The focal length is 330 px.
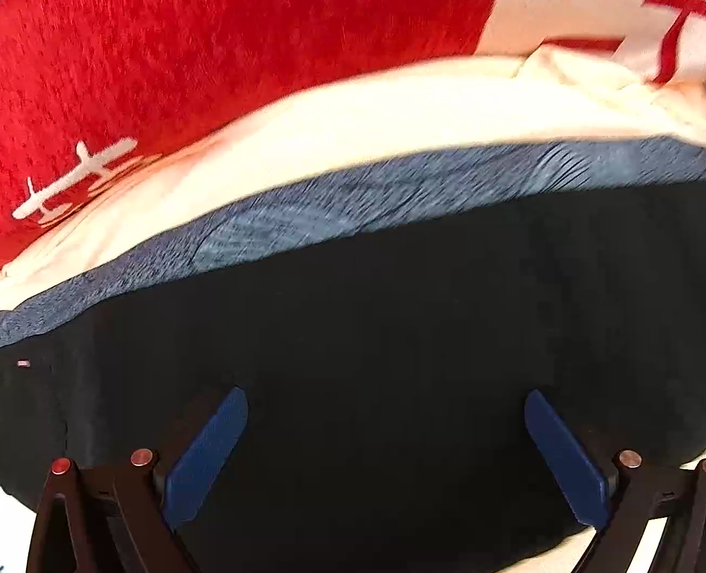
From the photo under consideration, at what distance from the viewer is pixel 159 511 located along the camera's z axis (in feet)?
0.170

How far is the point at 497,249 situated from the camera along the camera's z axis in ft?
0.457

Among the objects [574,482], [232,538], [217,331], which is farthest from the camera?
[217,331]

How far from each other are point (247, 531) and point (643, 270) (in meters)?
0.219

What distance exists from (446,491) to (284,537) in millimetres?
70

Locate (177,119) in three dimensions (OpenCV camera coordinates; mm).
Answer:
(-118, -108, 177)

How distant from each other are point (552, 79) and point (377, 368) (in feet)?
0.818

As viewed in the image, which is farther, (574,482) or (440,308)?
(440,308)

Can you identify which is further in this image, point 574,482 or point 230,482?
point 230,482

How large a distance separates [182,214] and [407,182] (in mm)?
161

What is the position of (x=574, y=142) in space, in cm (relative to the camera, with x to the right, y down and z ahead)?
(12.6, -8.4, 14.8)

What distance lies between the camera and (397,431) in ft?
0.390

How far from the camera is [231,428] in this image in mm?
103

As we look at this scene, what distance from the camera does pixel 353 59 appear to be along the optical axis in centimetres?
18.1

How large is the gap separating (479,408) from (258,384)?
9.1cm

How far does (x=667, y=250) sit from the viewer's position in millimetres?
115

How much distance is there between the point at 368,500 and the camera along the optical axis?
0.362 ft

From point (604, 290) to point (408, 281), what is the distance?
92mm

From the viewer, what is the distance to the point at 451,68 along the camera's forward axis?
19.7cm

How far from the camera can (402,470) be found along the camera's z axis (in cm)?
11.2

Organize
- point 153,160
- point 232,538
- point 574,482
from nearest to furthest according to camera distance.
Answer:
point 574,482 → point 232,538 → point 153,160

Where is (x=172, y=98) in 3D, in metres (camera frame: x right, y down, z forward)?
(-0.113, -0.113, 0.157)

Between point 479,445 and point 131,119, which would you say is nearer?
point 479,445
